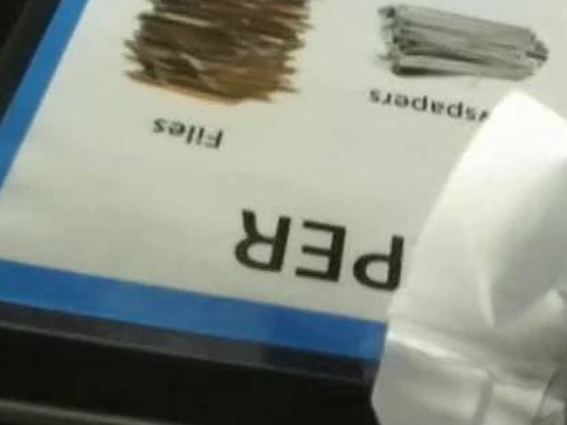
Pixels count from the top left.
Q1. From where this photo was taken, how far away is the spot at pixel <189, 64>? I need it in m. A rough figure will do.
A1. 0.28m

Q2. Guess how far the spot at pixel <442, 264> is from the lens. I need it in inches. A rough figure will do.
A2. 7in

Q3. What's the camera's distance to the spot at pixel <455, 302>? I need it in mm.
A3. 173mm

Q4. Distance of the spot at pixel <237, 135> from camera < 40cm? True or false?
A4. true

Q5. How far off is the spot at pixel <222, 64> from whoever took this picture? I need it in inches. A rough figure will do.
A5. 11in

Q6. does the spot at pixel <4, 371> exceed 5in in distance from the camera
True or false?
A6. true

